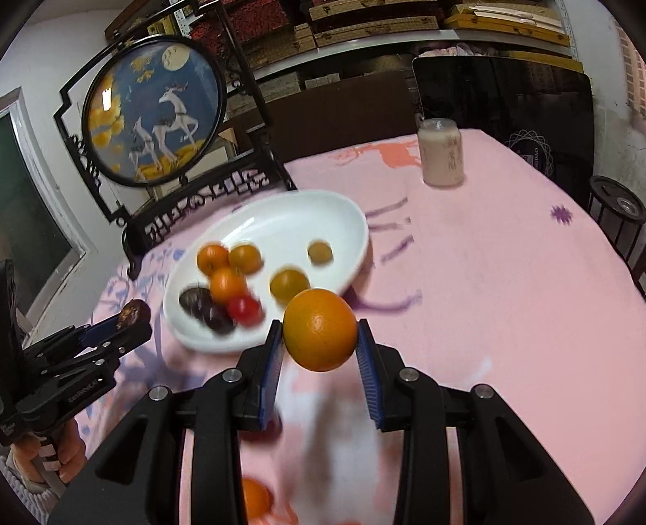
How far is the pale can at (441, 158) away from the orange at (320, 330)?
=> 301mm.
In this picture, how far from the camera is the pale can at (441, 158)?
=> 296mm.
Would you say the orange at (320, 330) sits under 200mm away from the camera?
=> Yes.
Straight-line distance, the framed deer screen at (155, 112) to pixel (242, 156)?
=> 201mm.
